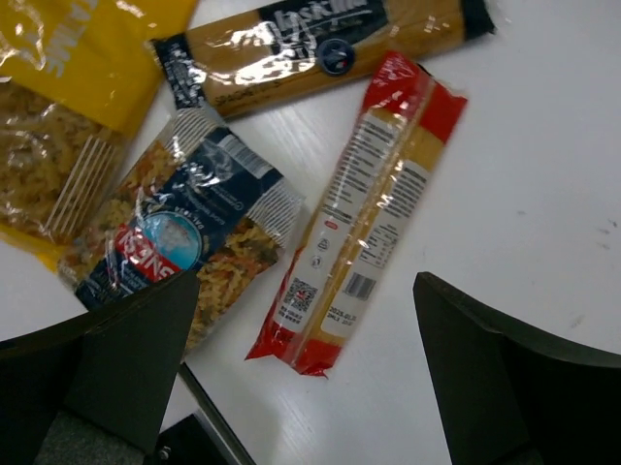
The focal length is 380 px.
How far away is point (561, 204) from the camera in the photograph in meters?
0.350

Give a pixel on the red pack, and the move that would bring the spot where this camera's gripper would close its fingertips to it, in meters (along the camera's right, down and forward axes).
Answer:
[374,204], offset (0.051, -0.040, 0.167)

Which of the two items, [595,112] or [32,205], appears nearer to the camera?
[32,205]

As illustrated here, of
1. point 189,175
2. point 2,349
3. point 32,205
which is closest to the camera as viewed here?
point 2,349

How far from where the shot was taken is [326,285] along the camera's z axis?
31.3cm

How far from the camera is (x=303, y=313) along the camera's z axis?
12.32 inches

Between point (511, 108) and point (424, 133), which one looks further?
point (511, 108)

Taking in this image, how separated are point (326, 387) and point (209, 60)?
30.8 cm

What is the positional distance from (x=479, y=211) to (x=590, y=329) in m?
0.157

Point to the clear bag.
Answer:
[184, 242]

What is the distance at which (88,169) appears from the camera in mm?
314

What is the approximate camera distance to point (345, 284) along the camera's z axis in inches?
12.49

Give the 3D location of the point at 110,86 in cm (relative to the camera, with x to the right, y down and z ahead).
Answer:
(-17.0, -11.6, 30.6)

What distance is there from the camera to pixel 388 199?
317 millimetres

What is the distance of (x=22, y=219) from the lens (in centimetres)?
30.3

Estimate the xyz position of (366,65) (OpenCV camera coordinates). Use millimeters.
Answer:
(39, -137, 316)

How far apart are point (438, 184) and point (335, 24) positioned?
0.163m

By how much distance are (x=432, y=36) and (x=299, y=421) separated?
1.202ft

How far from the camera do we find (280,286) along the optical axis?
33.0cm
